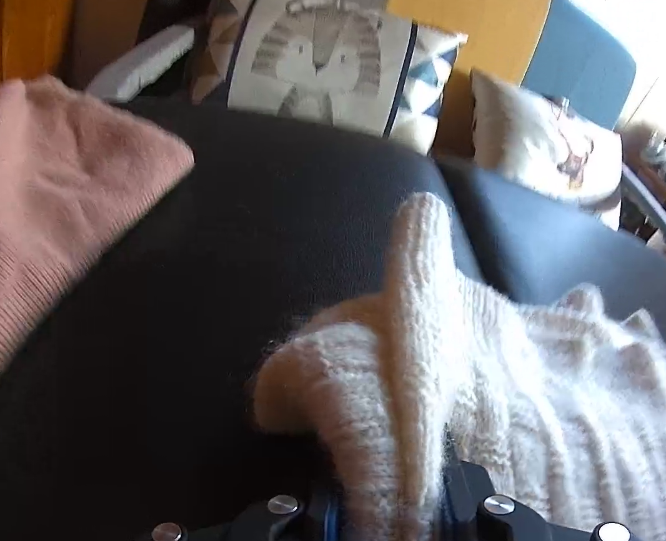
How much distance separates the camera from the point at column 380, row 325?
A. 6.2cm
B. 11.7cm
B
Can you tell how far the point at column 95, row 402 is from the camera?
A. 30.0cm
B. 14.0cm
B
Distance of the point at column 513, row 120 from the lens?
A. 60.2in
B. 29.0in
B
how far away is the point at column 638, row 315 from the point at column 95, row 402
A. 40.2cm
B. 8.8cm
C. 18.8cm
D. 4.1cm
A
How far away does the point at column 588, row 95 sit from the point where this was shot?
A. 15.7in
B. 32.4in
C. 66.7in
B
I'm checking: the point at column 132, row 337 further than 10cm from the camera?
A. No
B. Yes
B
